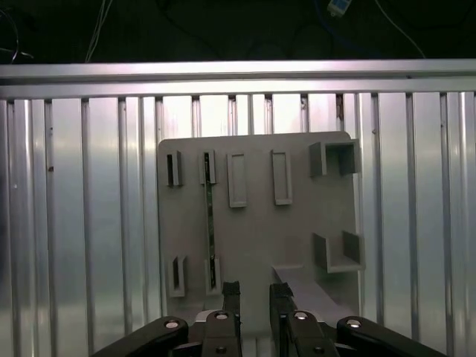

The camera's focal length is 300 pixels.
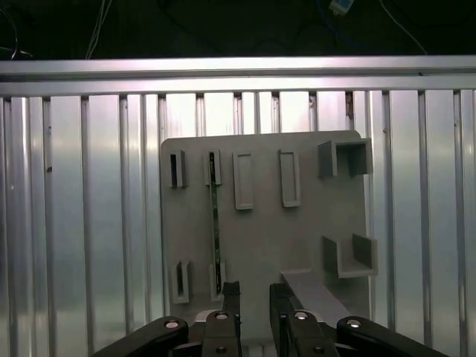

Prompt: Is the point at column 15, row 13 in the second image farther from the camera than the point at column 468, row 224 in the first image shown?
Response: Yes.

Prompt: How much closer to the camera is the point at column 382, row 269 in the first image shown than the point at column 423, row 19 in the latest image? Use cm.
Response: 85.7 centimeters.

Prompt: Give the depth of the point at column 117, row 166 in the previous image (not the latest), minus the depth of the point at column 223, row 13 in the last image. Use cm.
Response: -82.1 centimeters.

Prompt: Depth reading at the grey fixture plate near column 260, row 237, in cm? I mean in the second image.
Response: Approx. 30.0 centimeters.

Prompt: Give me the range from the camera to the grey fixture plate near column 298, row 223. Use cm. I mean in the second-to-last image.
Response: Approx. 31.4 centimeters.

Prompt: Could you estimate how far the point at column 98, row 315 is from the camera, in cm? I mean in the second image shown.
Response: Approx. 30.3 centimeters.

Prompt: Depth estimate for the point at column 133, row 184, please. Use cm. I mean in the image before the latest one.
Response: Approx. 31.8 centimeters.

